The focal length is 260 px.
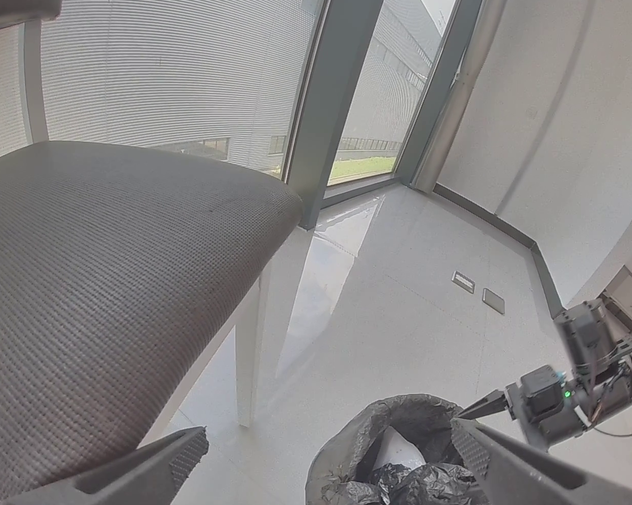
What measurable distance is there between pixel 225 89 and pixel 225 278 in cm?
73.7

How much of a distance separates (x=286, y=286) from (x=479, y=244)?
4.731 ft

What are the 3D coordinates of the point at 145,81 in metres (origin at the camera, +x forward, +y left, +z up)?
(0.472, 0.365, 0.388)

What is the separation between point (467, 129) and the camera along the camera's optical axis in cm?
204.4

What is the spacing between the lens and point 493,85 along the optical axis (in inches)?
70.75

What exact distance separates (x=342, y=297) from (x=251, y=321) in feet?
1.817

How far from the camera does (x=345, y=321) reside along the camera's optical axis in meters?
0.722

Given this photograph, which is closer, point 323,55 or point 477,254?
point 323,55

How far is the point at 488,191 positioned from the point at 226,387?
2548 millimetres

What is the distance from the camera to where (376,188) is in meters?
1.878

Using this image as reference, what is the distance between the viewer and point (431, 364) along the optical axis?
2.168 feet

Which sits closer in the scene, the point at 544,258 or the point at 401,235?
the point at 401,235

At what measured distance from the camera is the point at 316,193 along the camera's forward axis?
3.336 ft

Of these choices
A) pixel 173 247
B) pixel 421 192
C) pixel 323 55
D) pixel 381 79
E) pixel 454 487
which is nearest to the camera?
pixel 173 247

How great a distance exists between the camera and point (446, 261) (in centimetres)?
123.0

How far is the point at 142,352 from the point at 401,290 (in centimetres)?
92.4

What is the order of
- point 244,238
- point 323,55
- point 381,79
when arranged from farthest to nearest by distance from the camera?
point 381,79
point 323,55
point 244,238

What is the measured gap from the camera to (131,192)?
0.145 m

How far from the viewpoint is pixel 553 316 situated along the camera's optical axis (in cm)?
109.9

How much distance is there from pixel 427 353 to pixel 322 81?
94.0 centimetres

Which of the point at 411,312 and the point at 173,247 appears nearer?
the point at 173,247

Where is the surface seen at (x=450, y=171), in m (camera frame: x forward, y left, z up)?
(2.248, -1.213, 0.769)

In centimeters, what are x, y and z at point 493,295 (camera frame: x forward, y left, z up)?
(109.0, -84.0, -17.7)
